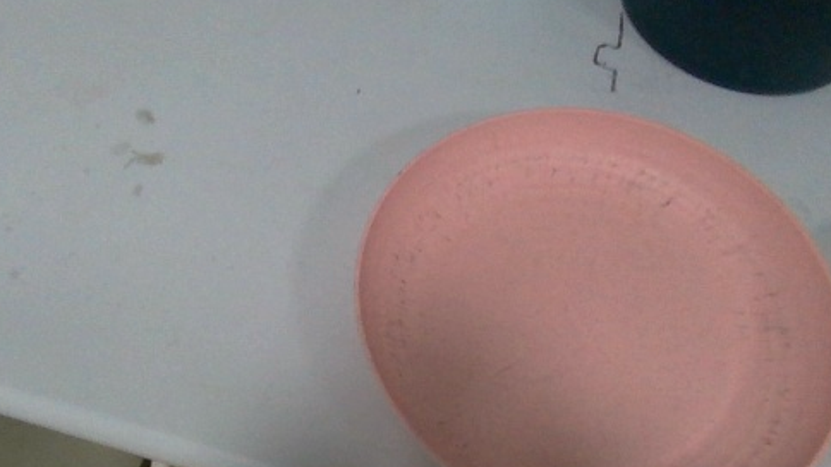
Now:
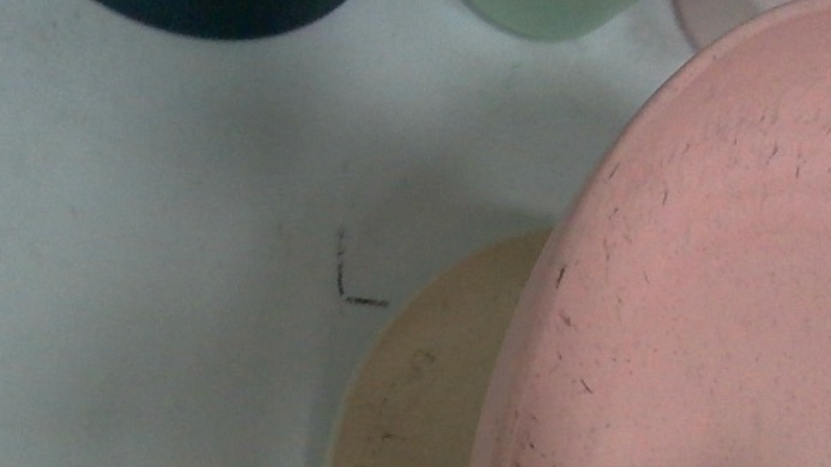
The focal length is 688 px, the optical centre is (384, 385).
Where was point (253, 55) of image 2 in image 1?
[775, 105]
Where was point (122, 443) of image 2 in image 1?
[704, 308]
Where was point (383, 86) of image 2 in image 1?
out of view
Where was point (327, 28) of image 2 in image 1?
[824, 94]
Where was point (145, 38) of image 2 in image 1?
[708, 90]
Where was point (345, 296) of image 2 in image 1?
out of view
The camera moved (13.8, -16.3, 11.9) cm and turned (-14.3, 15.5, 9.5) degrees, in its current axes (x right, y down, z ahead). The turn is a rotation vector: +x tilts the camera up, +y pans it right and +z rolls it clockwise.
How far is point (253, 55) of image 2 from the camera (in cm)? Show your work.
In image 1: (775, 105)
Lens distortion: small
Corrected for the turn = (775, 105) rotated by (14.3, -15.5, -9.5) degrees = (530, -129)
Disparity in x = 530 - 253 = 277 px
Pixels from centre = 530 - 384 = 146 px
Depth = (focal length · move right - pixels from centre · move ahead) / disparity = (688 · 13.8 - 146 · 11.9) / 277 = (9494.4 - 1737.4) / 277 = 7757 / 277 = 28.0 cm
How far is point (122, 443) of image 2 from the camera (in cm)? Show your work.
In image 1: (704, 308)
Lens distortion: small
Corrected for the turn = (704, 308) rotated by (14.3, -15.5, -9.5) degrees = (481, 102)
Disparity in x = 481 - 122 = 359 px
Pixels from centre = 481 - 384 = 97 px
Depth = (focal length · move right - pixels from centre · move ahead) / disparity = (688 · 13.8 - 97 · 11.9) / 359 = (9494.4 - 1154.3) / 359 = 8340.1 / 359 = 23.2 cm
